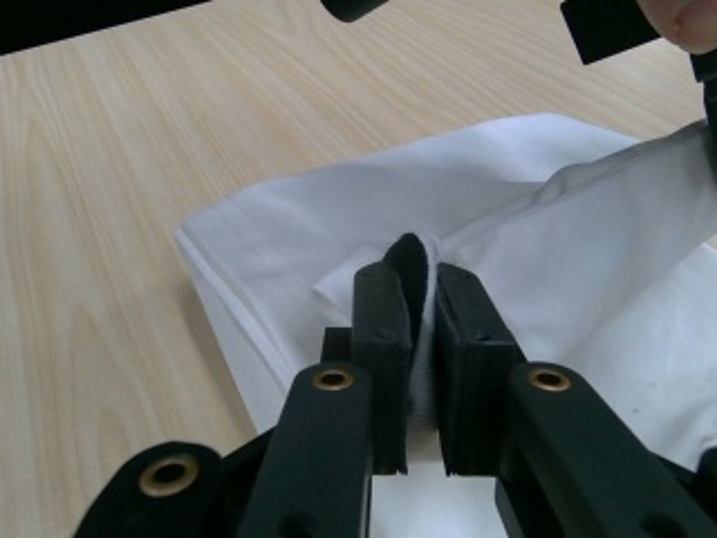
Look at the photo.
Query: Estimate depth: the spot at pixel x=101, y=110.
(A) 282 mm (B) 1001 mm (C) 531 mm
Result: (A)
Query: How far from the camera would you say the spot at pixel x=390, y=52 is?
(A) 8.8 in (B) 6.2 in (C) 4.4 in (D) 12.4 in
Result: (D)
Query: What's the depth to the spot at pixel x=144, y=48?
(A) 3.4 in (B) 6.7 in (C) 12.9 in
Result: (C)
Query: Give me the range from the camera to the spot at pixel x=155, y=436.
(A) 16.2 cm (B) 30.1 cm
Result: (A)
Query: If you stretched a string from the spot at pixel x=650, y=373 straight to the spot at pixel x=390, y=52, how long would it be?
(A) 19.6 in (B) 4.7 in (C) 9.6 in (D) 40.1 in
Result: (C)
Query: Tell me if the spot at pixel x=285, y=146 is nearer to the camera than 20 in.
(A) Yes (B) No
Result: (A)
